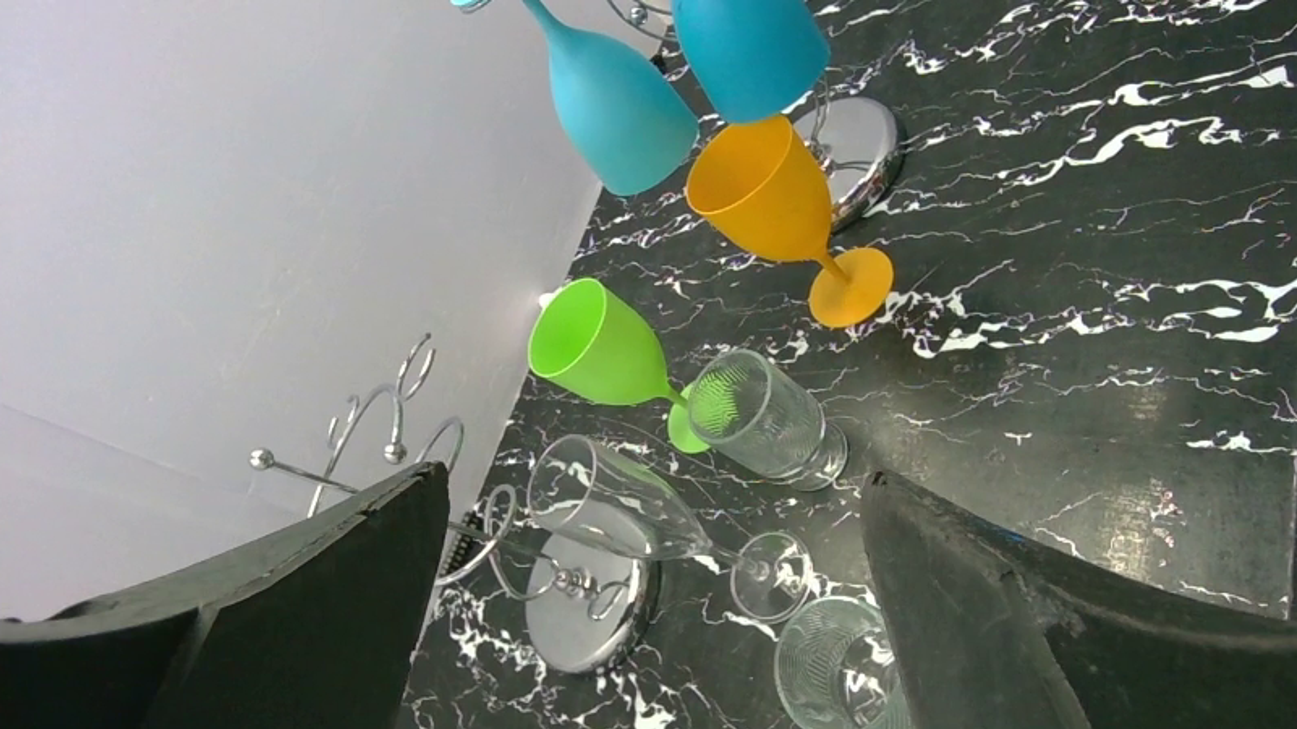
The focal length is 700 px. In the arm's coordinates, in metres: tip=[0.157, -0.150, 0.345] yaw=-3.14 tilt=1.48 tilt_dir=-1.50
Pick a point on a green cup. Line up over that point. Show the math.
Green cup: pixel (596, 352)
Spot straight below the gripper: (1050, 698)
Error right in the picture: about -0.200 m
Error up in the picture: about 0.230 m
Picture right, in the arm's axes = (cos(yaw), sin(yaw)) = (cos(-3.14), sin(-3.14)) = (-1.000, -0.002)
Picture up, in the arm's axes = (-sin(yaw), cos(yaw)) = (0.002, -1.000)
Move = error right * picture right + error up * picture up = -0.200 * (-1.000, -0.002) + 0.230 * (0.002, -1.000) = (0.200, -0.230) m
Target = tip + move = (0.157, -0.150) + (0.200, -0.230) = (0.357, -0.380) m
Distance to move = sqrt(0.200^2 + (-0.230)^2) = 0.305 m
Lined up before moving (within 0.02 m)? 0.305 >= 0.02, so no
